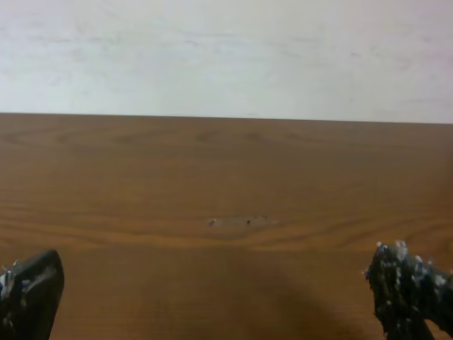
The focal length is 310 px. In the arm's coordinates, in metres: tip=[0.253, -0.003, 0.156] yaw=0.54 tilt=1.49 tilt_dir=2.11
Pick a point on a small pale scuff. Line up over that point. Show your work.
Small pale scuff: pixel (240, 222)
Spot straight below the gripper: below the picture
Gap right in the picture ~ 0.034 m
Gap up in the picture ~ 0.215 m
Picture right, in the arm's axes = (cos(yaw), sin(yaw)) = (cos(0.54), sin(0.54)) = (0.858, 0.514)
Picture up, in the arm's axes = (-sin(yaw), cos(yaw)) = (-0.514, 0.858)
Move = gap right * picture right + gap up * picture up = 0.034 * (0.858, 0.514) + 0.215 * (-0.514, 0.858) = (-0.081, 0.202) m
Goal = tip + move = (0.253, -0.003) + (-0.081, 0.202) = (0.172, 0.199) m
Length of the move = sqrt((-0.081)**2 + 0.202**2) = 0.218 m
Lined up before the move (within 0.02 m)? 0.218 >= 0.02, so no
